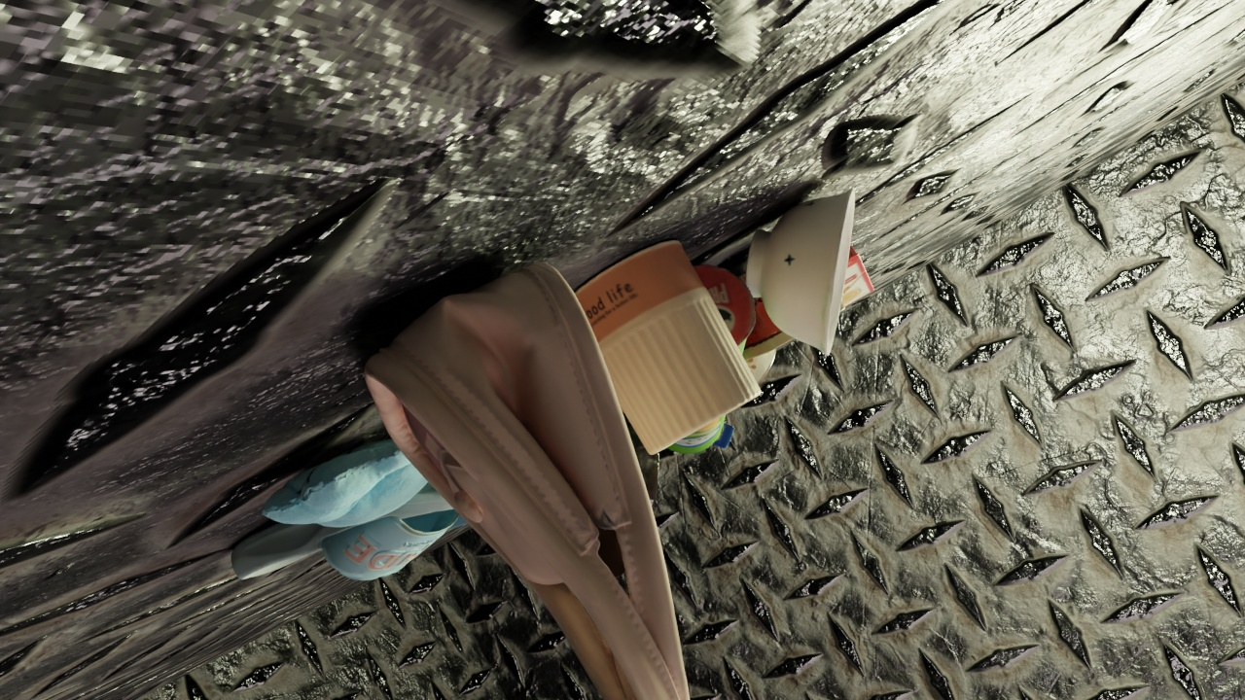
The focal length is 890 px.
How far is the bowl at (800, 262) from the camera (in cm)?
63.9
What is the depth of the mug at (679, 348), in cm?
55.7
